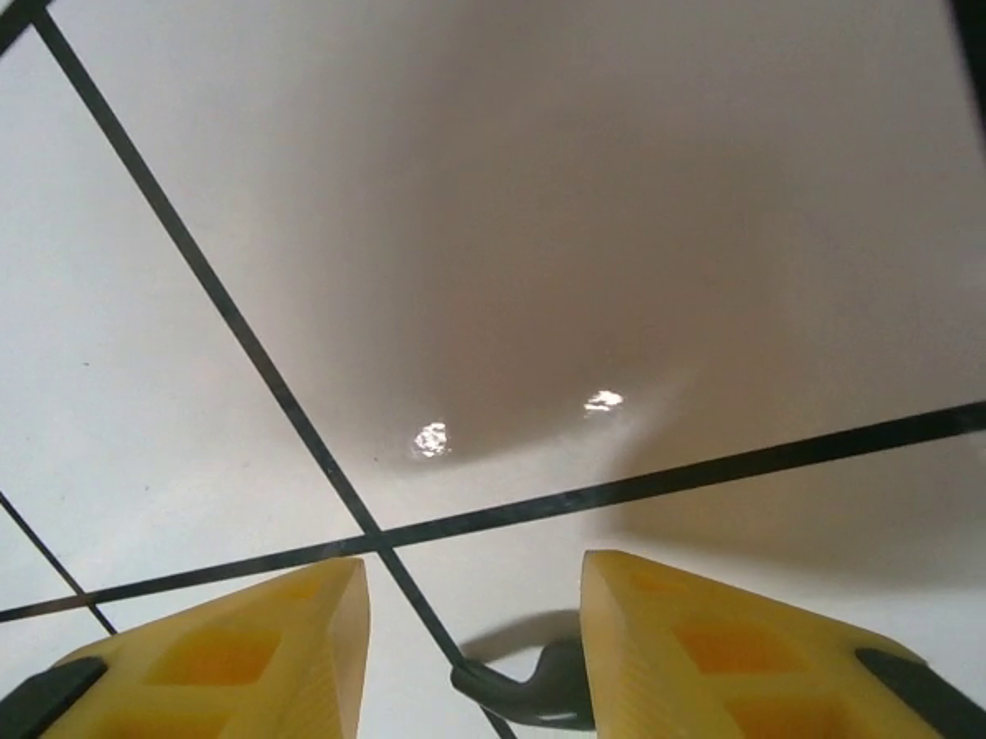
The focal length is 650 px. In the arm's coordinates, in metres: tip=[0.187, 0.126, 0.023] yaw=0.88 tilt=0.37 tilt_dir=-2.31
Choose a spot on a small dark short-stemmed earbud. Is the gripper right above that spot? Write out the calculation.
Small dark short-stemmed earbud: at (528, 690)
Where the gripper would land: (505, 521)
Gap right in the image ≈ 0.006 m
Gap up in the image ≈ -0.030 m
Image right, in the arm's axes = (cos(yaw), sin(yaw)) = (cos(0.88), sin(0.88)) = (0.637, 0.771)
Image up, in the arm's axes = (-sin(yaw), cos(yaw)) = (-0.771, 0.637)
Move = gap right × image right + gap up × image up = 0.006 × (0.637, 0.771) + (-0.030) × (-0.771, 0.637) = (0.027, -0.014) m
Target = tip + move = (0.187, 0.126) + (0.027, -0.014) = (0.214, 0.112) m
Distance to move = √(0.027² + (-0.014)²) = 0.030 m
Lined up (within 0.02 m)? 0.030 ≥ 0.02, so no
